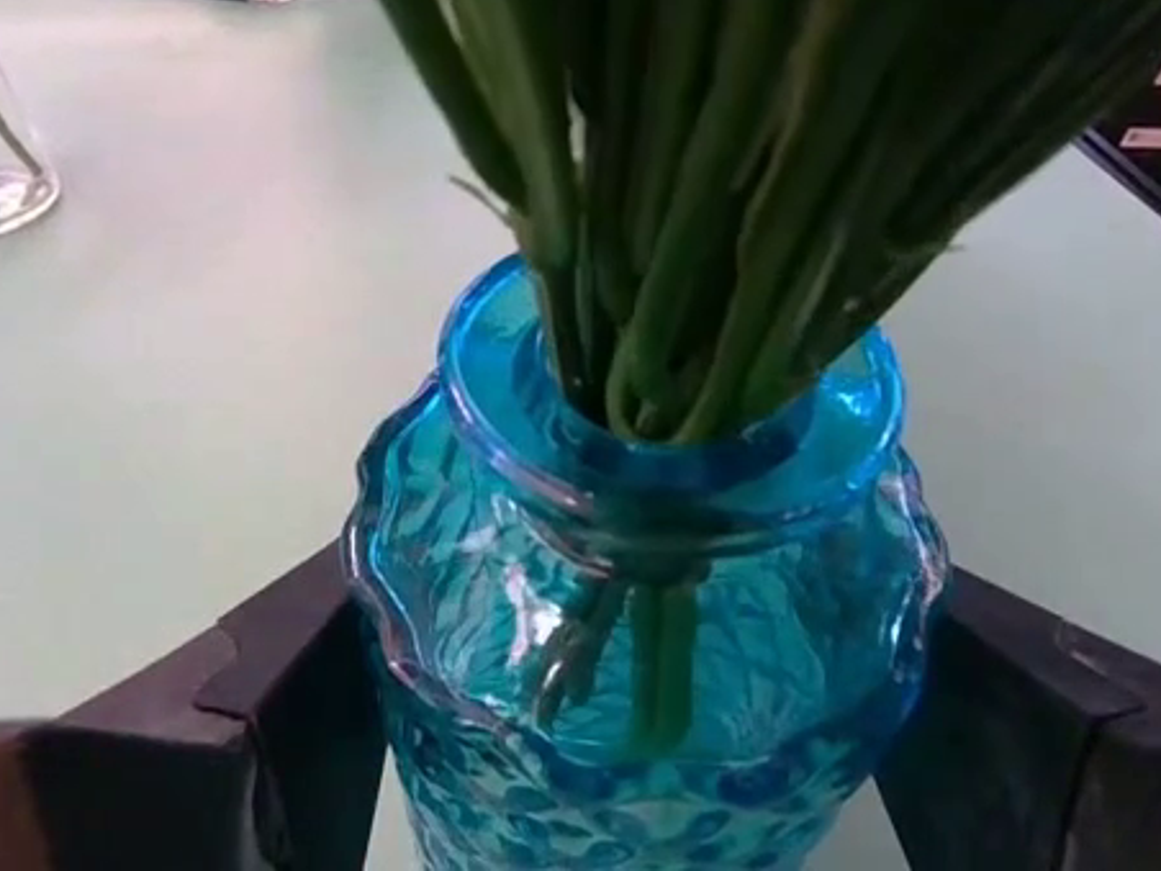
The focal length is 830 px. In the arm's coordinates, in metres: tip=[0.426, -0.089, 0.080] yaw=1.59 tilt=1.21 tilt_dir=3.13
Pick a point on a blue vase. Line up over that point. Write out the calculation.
Blue vase: at (769, 525)
Spot straight below the gripper: (566, 836)
Gap right in the image ≈ 0.005 m
Gap up in the image ≈ -0.027 m (measured parallel to the ground, though from here the point appears above the landing spot)
Image right, in the arm's axes = (cos(yaw), sin(yaw)) = (cos(1.59), sin(1.59)) = (-0.019, 1.000)
Image up, in the arm's axes = (-sin(yaw), cos(yaw)) = (-1.000, -0.019)
Move = gap right · image right + gap up · image up = 0.005 · (-0.019, 1.000) + (-0.027) · (-1.000, -0.019) = (0.027, 0.006) m
Goal = tip + move = (0.426, -0.089) + (0.027, 0.006) = (0.453, -0.083) m
Distance to move = √(0.027² + 0.006²) = 0.028 m
Already lined up (within 0.02 m)? 0.028 ≥ 0.02, so no
